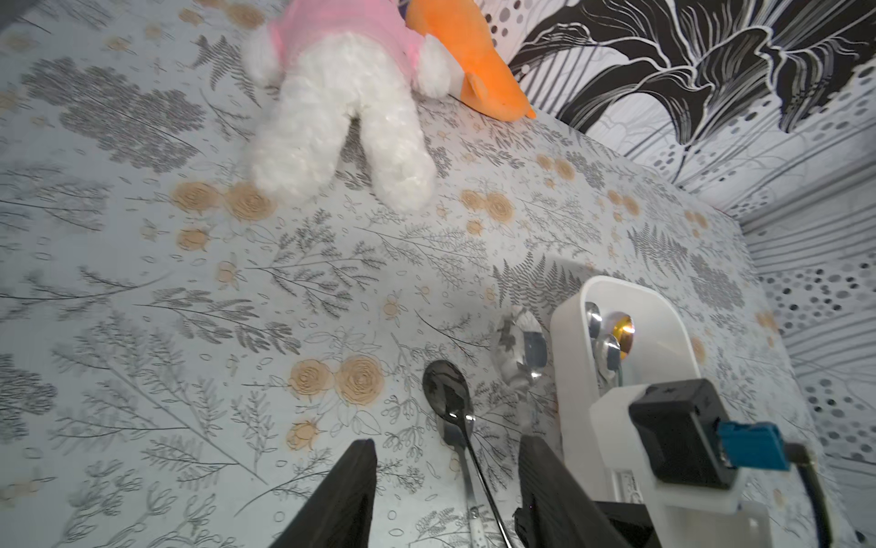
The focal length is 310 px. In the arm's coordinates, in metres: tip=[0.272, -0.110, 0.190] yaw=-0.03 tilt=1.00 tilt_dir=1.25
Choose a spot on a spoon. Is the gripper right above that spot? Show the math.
Spoon: at (445, 387)
Going straight down, the gripper lands at: (351, 445)
Offset right in the picture ≈ 0.078 m
Offset up in the picture ≈ 0.045 m
Picture right, in the arm's axes = (cos(yaw), sin(yaw)) = (cos(-0.03), sin(-0.03)) = (1.000, -0.030)
Picture up, in the arm's axes = (-sin(yaw), cos(yaw)) = (0.030, 1.000)
Move = offset right · picture right + offset up · picture up = 0.078 · (1.000, -0.030) + 0.045 · (0.030, 1.000) = (0.079, 0.043) m
Target = tip + move = (0.272, -0.110) + (0.079, 0.043) = (0.351, -0.067) m
Distance to move = √(0.079² + 0.043²) = 0.090 m
Lined up (within 0.02 m)? 0.090 ≥ 0.02, so no
